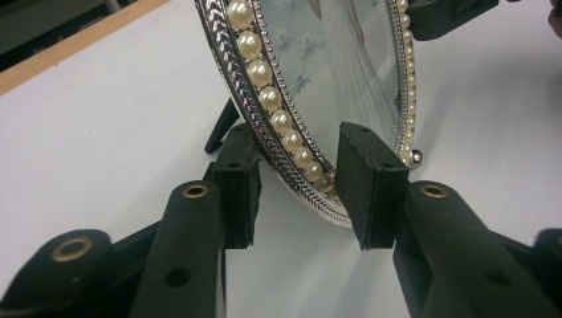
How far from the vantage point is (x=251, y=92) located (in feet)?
0.282

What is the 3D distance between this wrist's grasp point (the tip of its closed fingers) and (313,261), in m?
0.078

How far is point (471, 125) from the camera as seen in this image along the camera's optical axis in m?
0.211

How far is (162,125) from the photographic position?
0.236 meters

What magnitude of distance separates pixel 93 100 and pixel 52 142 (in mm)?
56

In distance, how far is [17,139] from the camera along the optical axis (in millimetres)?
239

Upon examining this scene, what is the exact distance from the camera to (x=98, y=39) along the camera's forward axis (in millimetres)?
378

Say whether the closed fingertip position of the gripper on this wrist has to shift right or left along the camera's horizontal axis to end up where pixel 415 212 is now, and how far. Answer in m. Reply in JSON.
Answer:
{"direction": "right", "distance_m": 0.028}

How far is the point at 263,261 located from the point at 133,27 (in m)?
0.363

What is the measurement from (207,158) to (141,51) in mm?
203

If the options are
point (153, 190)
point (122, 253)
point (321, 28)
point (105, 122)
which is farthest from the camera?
point (105, 122)

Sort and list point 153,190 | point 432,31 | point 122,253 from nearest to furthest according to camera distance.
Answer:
1. point 122,253
2. point 432,31
3. point 153,190

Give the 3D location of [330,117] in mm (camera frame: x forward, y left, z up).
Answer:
(115, -20, 17)

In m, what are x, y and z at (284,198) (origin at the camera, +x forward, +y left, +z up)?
(0.183, -0.002, -0.025)

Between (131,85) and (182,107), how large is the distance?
7.2 cm

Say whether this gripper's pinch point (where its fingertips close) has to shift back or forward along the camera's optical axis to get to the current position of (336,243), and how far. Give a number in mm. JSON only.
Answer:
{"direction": "forward", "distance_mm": 53}

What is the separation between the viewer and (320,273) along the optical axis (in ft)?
0.496

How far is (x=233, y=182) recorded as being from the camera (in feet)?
0.260

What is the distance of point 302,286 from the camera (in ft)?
0.484

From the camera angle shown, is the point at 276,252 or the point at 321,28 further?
the point at 276,252

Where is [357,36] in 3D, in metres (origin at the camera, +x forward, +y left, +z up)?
(0.130, -0.034, 0.056)

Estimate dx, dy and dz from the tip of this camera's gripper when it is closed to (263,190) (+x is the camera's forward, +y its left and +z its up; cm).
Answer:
(8.0, 1.7, -2.5)

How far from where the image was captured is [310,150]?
0.320ft

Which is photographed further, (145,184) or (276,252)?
(145,184)

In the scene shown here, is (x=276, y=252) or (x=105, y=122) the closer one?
(x=276, y=252)

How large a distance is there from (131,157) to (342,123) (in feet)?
0.571

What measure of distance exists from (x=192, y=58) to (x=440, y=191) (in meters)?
0.292
